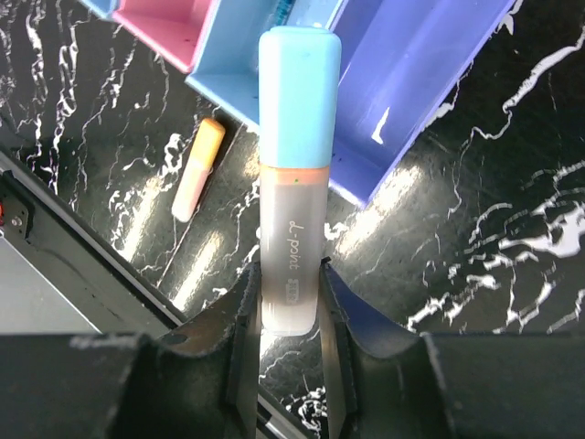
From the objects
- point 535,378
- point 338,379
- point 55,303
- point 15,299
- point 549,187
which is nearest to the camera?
point 535,378

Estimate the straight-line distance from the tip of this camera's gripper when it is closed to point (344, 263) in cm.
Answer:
18.9

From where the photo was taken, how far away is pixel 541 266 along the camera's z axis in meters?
0.262

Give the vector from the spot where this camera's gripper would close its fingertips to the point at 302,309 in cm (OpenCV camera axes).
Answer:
(0.4, 1.4, -1.2)

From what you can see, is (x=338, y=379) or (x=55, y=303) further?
(x=55, y=303)

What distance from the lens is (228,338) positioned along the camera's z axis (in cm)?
7.3

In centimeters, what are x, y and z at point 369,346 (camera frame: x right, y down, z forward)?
(1.3, 2.2, 6.5)

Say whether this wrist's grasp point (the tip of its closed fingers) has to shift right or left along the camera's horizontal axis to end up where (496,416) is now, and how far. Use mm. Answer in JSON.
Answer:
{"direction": "right", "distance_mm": 18}

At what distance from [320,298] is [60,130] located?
1.458 feet

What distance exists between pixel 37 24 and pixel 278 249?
446 millimetres

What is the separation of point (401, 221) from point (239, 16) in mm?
196

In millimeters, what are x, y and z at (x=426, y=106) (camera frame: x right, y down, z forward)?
(93, -84, 255)

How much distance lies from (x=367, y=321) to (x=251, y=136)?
0.269 meters

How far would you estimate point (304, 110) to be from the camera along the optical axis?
0.103 metres

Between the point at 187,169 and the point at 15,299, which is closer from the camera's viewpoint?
the point at 187,169

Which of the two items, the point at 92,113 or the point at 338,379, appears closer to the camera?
the point at 338,379

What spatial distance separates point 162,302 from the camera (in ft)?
1.538

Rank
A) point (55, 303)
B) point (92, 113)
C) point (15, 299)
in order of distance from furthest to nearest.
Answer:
1. point (15, 299)
2. point (55, 303)
3. point (92, 113)

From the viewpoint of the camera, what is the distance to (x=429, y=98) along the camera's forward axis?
0.252 m

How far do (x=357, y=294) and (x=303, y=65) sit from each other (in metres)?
0.269

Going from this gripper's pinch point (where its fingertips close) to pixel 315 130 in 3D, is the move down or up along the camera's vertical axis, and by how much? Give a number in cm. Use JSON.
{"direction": "up", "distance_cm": 4.7}

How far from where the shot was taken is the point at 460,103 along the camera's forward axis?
0.249 meters

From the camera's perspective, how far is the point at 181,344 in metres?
0.069

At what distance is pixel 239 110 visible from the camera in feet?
0.781

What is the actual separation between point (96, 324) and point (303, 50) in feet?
1.912

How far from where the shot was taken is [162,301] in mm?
469

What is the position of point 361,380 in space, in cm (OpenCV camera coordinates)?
(1.0, 2.4, 5.4)
